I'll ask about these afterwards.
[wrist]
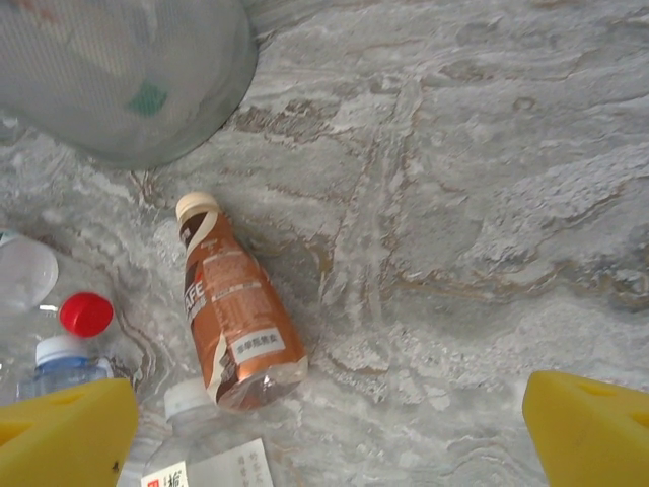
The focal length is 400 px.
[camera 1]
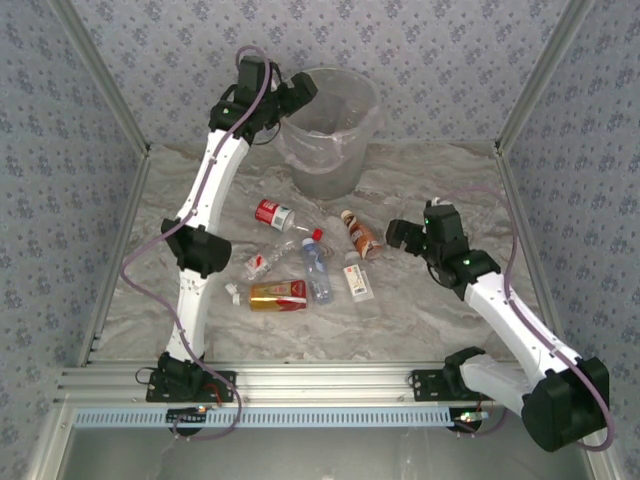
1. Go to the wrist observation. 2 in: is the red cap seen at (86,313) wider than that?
Nope
